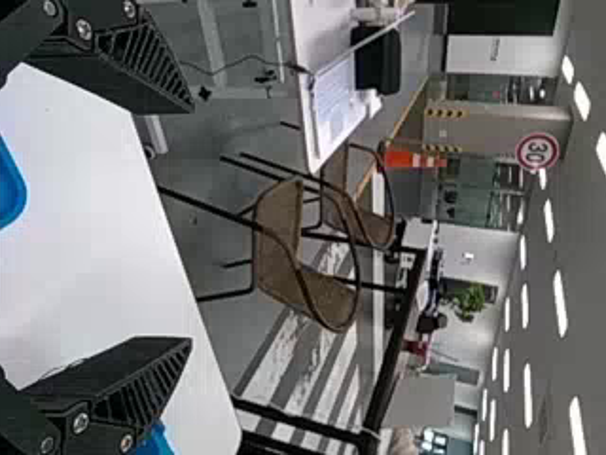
Report the depth value at pixel (402, 118). I need it in centimeters. Roughly is fine. Don't use digits.

Six hundred thirty-two centimetres

How far from pixel (402, 118) is pixel (302, 126)? I need it in centimeters. Roughly is fine. Don't use digits.

Five hundred sixty-four centimetres

How much greater is the camera distance to pixel (449, 139) than to pixel (392, 391)? I need it in centimeters. Roughly is fine. Don't use digits.

Six hundred twenty-four centimetres

What's the spatial distance between pixel (457, 84) and pixel (392, 391)? I need it in centimeters. Roughly is fine. Don't use digits.

Nine hundred fifty-six centimetres

How much farther from the viewer is pixel (328, 382) than pixel (302, 126)? I need it in centimeters. Roughly is fine. Don't use digits.

Three hundred fifteen centimetres

What's the camera's distance to pixel (457, 84)? I need it in centimeters. Roughly is fine. Don't use digits.

Nine hundred fifty-five centimetres

What depth does the camera see pixel (474, 145) at? I need it in centimeters. Roughly is fine. Don't use digits.

Seven hundred seventy centimetres

